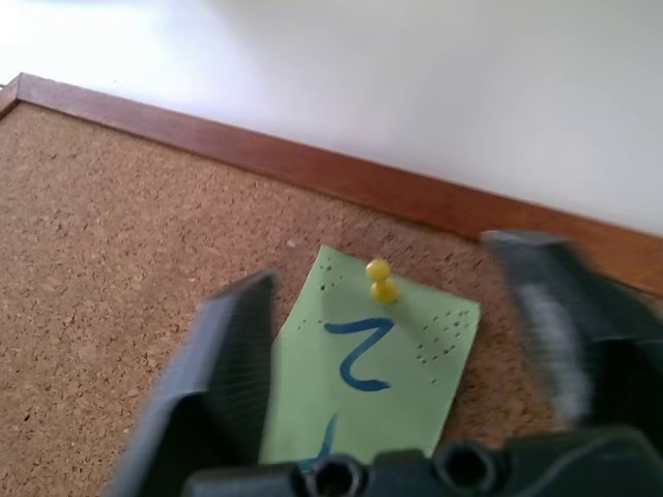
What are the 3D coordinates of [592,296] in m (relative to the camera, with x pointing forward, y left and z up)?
(0.068, -0.044, -0.008)

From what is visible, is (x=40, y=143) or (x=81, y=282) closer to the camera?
(x=81, y=282)

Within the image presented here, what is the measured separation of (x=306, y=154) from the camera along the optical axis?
0.534 ft

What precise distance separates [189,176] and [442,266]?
0.347ft

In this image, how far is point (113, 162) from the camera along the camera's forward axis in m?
0.177

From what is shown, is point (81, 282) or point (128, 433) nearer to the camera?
point (128, 433)

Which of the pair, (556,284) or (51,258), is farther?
(51,258)

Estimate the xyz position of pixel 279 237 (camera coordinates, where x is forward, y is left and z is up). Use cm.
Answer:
(14.7, 1.7, 0.4)

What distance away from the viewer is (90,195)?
0.556 ft

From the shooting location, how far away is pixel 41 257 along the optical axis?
0.156 metres

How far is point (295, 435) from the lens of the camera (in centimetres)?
11.3

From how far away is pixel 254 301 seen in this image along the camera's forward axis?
87mm

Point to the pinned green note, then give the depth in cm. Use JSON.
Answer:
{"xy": [379, 373], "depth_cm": 11.9}

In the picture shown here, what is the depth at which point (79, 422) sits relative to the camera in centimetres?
12.3

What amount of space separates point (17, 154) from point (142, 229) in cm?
8.9

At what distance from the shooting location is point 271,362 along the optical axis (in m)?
0.095

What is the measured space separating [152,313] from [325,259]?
2.41 inches

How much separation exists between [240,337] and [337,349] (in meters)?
0.053
